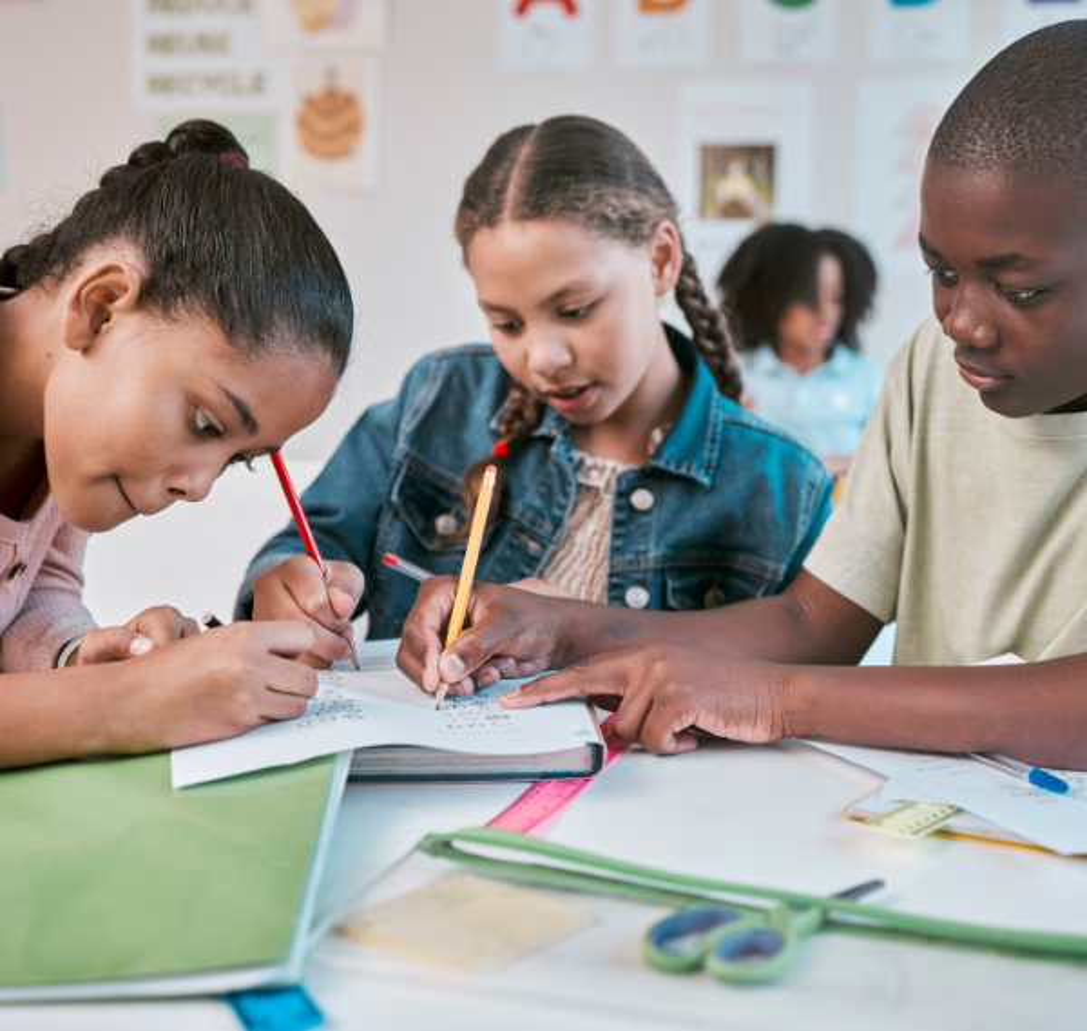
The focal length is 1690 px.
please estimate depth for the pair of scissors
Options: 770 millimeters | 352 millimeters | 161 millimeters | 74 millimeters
770 millimeters
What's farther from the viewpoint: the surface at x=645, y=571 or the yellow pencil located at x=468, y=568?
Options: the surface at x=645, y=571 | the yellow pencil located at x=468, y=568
the surface at x=645, y=571
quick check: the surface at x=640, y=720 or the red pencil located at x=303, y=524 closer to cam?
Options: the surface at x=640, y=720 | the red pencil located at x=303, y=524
the surface at x=640, y=720
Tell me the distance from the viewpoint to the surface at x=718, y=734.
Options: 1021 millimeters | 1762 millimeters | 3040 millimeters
1021 millimeters
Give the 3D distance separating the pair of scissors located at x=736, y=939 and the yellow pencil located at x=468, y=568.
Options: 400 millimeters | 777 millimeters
400 millimeters
